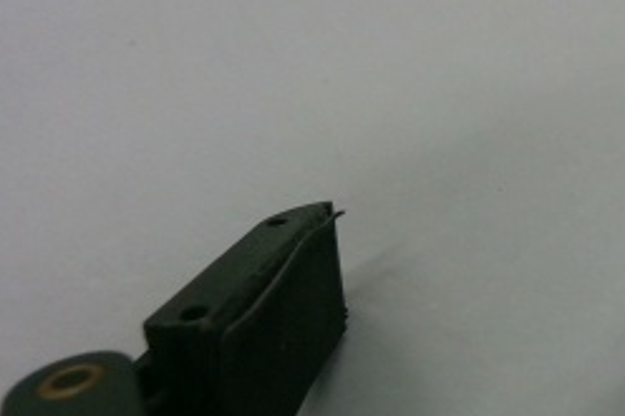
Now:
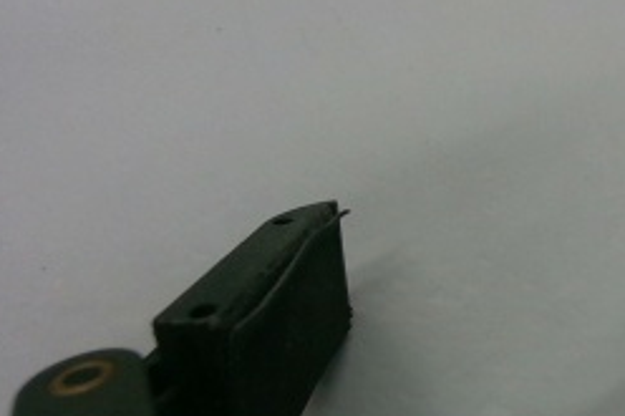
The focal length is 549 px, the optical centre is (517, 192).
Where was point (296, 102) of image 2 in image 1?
[208, 116]
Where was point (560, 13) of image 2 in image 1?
[486, 18]
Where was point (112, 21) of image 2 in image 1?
[20, 35]
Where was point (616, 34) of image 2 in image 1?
[541, 38]
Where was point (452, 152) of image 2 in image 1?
[366, 165]
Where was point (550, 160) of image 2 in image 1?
[466, 170]
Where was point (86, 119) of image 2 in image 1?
out of view
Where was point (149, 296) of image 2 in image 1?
[42, 324]
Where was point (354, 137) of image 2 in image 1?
[266, 152]
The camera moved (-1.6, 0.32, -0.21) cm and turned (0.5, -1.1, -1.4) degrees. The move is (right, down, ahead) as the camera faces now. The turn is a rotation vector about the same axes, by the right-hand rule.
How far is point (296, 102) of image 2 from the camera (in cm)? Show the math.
Match in image 1: (208, 116)
Lens distortion: small
Without the rotation = (208, 116) rotated by (-0.5, 1.1, 1.4) degrees = (224, 114)
Shift in x = 224 - 296 = -72 px
Pixels from centre = 224 - 517 = -293 px
Depth = (focal length * move right - pixels from centre * move ahead) / shift = (549 * (-1.6) - (-293) * (-0.21)) / (-72) = (-878.4 - 61.53) / (-72) = -939.93 / (-72) = 13.1 cm
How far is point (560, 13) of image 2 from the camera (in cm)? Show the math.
Match in image 1: (486, 18)
Lens distortion: small
Without the rotation = (486, 18) rotated by (-0.5, 1.1, 1.4) degrees = (501, 23)
Shift in x = 501 - 560 = -59 px
Pixels from centre = 501 - 517 = -16 px
Depth = (focal length * move right - pixels from centre * move ahead) / shift = (549 * (-1.6) - (-16) * (-0.21)) / (-59) = (-878.4 - 3.36) / (-59) = -881.76 / (-59) = 14.9 cm
